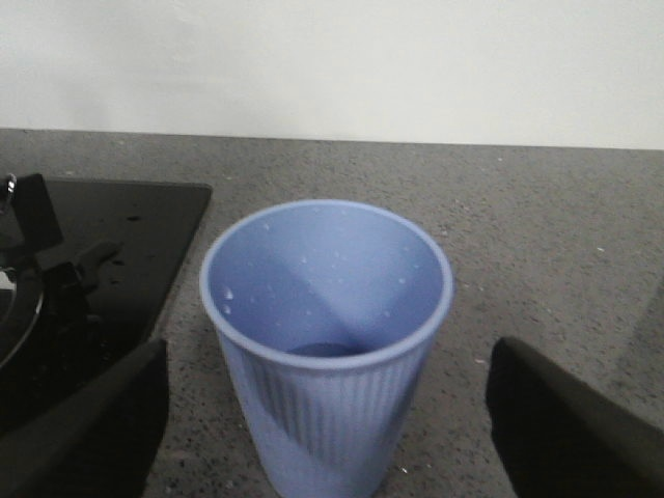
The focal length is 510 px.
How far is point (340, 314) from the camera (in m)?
0.234
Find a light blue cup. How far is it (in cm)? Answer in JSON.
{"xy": [326, 295], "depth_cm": 22.9}
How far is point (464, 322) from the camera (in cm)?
31.3
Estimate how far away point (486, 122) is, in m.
0.477
